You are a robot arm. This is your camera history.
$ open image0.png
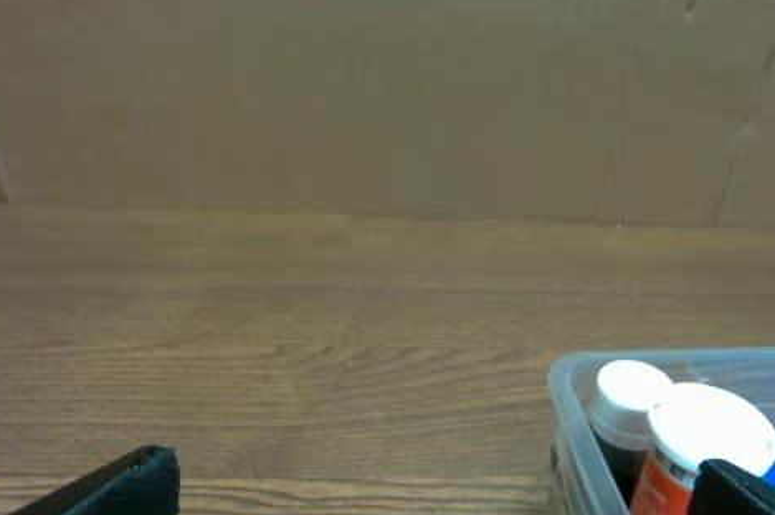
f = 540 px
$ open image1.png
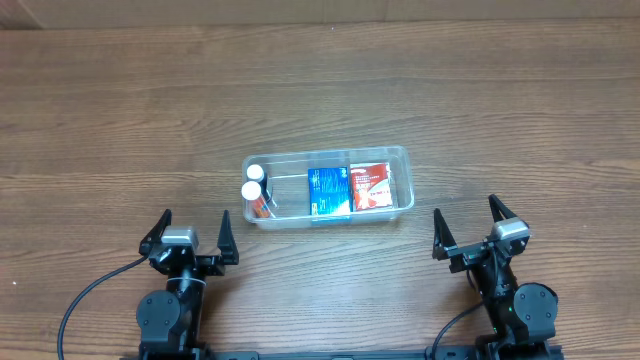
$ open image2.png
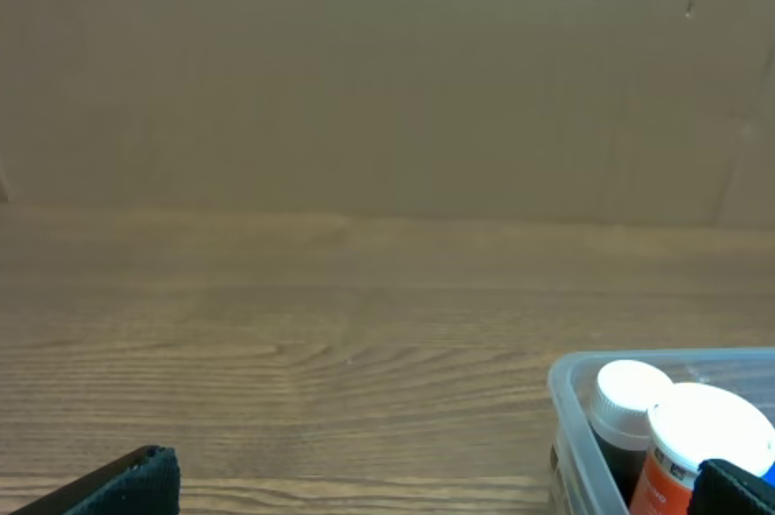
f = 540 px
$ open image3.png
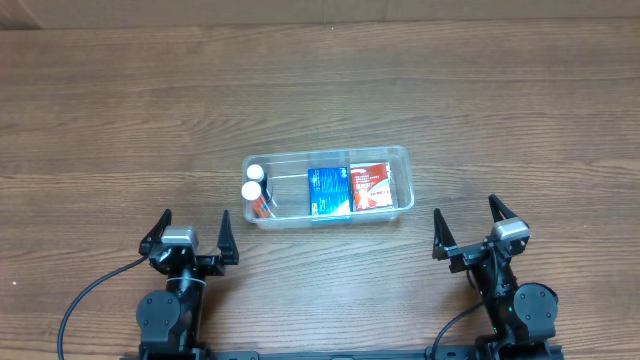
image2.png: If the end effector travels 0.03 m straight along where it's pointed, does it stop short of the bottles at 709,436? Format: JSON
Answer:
{"answer": true}
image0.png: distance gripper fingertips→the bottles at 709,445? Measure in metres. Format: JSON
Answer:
{"answer_m": 0.091}
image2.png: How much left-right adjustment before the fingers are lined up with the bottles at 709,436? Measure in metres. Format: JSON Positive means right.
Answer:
{"right_m": 0.077}
